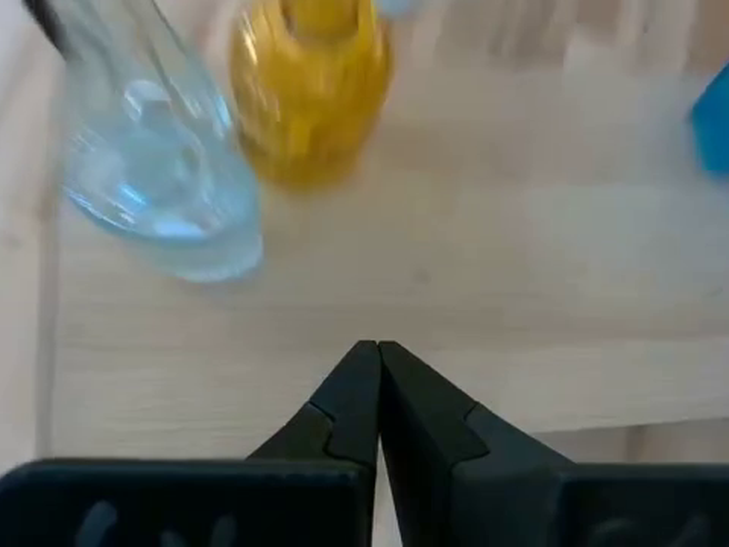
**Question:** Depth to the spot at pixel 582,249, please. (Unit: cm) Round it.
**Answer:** ~27 cm.

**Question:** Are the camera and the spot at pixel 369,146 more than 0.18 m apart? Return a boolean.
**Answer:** True

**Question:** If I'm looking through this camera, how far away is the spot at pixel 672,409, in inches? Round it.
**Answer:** ~10 in.

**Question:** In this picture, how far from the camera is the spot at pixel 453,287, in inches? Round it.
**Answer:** ~10 in.

